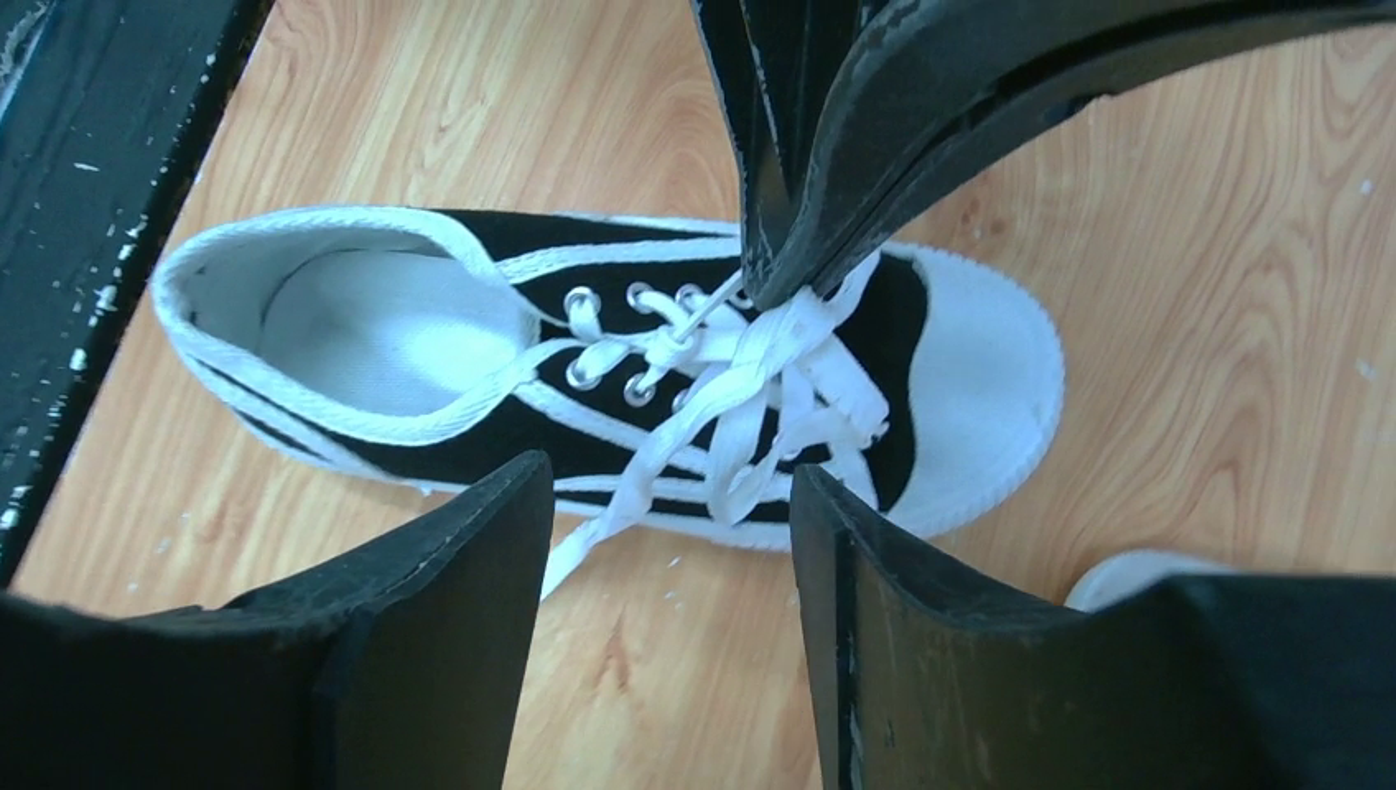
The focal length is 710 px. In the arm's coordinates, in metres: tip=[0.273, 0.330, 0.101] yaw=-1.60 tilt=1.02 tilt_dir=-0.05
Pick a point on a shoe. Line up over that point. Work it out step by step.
Shoe: pixel (418, 341)
Going straight down, the gripper lands at: (665, 479)
Offset right in the image ≈ -0.074 m
Offset up in the image ≈ 0.041 m
Image right, in the arm's axes = (cos(yaw), sin(yaw)) = (cos(-1.60), sin(-1.60)) = (-0.029, -1.000)
Image up, in the arm's axes = (-sin(yaw), cos(yaw)) = (1.000, -0.029)
Move = offset right × image right + offset up × image up = -0.074 × (-0.029, -1.000) + 0.041 × (1.000, -0.029) = (0.043, 0.073) m
Target = tip + move = (0.273, 0.330) + (0.043, 0.073) = (0.316, 0.403) m
Distance to move = √(0.043² + 0.073²) = 0.085 m
Lined up before the move (within 0.02 m)? 0.085 ≥ 0.02, so no
